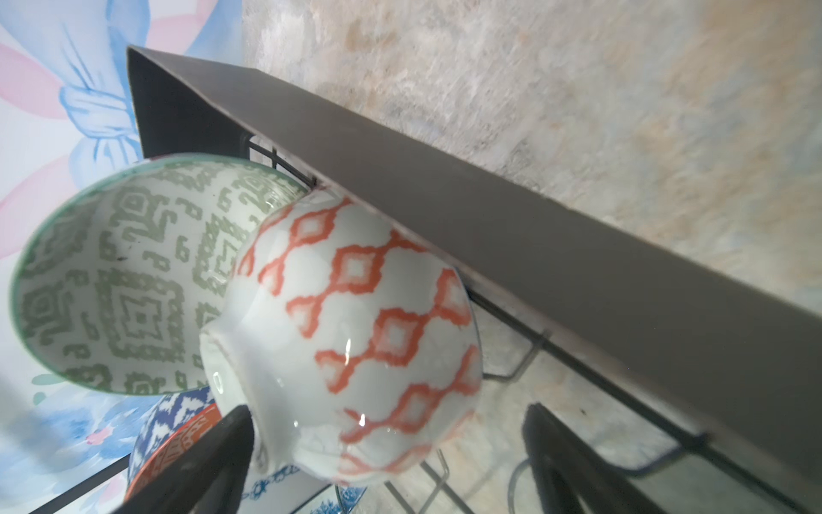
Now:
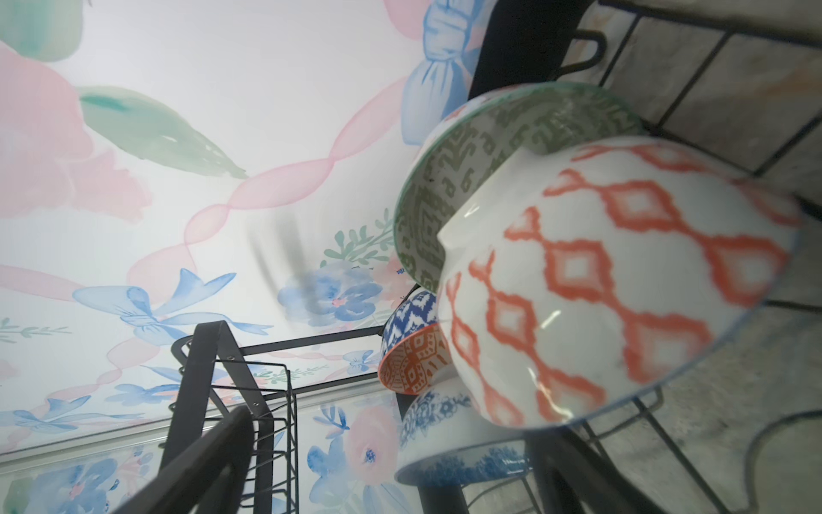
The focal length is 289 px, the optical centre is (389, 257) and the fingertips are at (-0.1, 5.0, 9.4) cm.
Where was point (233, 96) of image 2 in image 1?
out of view
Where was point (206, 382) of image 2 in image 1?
out of view
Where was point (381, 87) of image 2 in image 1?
[30, 171]
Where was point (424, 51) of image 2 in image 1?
[80, 129]
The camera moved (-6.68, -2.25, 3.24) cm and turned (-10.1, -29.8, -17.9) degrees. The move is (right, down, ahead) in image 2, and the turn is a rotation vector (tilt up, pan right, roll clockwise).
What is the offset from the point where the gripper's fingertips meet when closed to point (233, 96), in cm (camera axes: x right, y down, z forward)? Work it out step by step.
Same point in image 1: out of view, so can't triangulate
Depth by eye ≈ 17.7 cm
Right of the camera ≈ -9.5 cm
Down from the camera ≈ -9.3 cm
From the fingertips = (right, down, depth) − fingertips = (-9.5, -9.3, 17.7) − (-0.1, 5.0, 9.4) = (-9.4, -14.3, 8.3) cm
Would closing now pinch that exact spot? no
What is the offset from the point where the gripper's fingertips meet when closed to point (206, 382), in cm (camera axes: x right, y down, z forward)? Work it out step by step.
Same point in image 1: out of view, so can't triangulate
Depth by eye ≈ 17.8 cm
Right of the camera ≈ -11.2 cm
Down from the camera ≈ 7.2 cm
From the fingertips = (right, down, depth) − fingertips = (-11.2, 7.2, 17.8) − (-0.1, 5.0, 9.4) = (-11.1, 2.2, 8.4) cm
Would closing now pinch that exact spot? no
